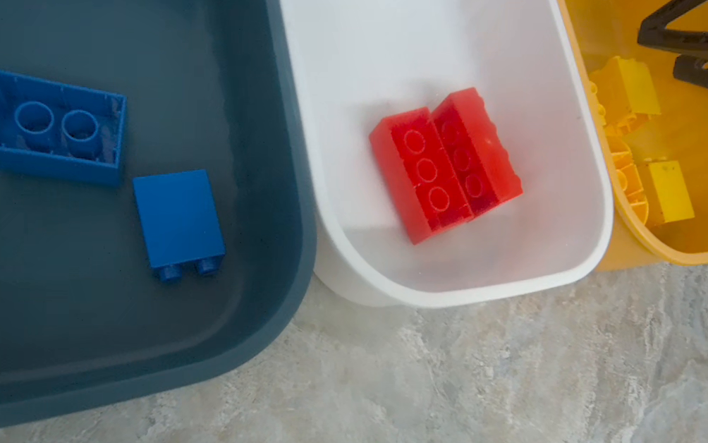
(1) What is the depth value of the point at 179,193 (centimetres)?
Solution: 21.1
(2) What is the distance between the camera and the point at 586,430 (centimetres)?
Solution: 27.8
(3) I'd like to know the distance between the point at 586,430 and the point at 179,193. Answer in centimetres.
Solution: 26.1
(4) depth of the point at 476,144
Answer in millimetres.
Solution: 266
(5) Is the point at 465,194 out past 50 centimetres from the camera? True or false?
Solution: false
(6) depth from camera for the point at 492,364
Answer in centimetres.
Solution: 26.6
